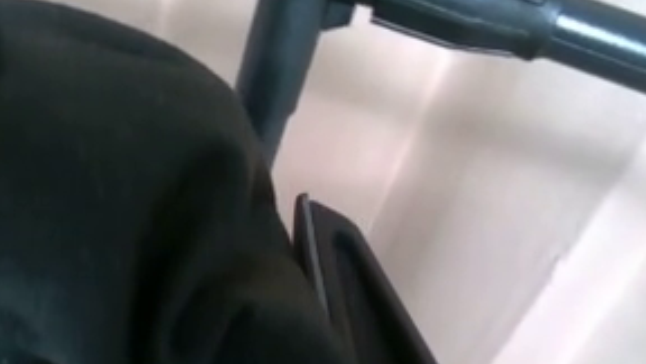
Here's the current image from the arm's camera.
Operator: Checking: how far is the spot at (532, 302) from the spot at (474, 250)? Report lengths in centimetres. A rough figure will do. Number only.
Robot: 6
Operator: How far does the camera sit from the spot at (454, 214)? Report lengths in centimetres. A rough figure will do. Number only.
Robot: 55
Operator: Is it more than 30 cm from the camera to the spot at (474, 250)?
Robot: yes
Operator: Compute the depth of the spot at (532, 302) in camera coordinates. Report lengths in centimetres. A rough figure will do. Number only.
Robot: 58
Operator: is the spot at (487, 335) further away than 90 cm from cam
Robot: no
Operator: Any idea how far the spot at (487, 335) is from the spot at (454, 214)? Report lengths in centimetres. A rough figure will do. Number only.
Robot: 12
